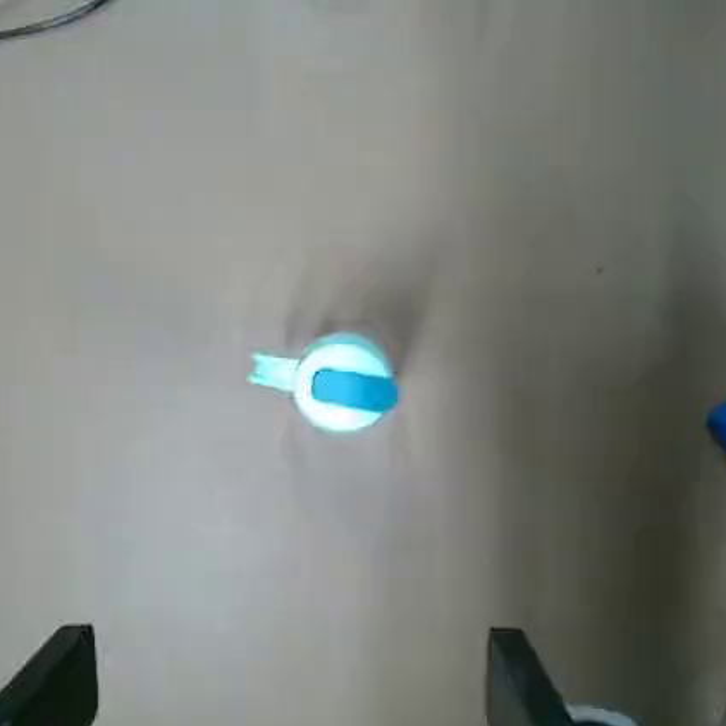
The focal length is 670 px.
how do i move the hand so it points straight at the upright seasoning bottle located at 343,381, left/right and up/down

Shift 0.011 meters to the right and 0.043 meters up.

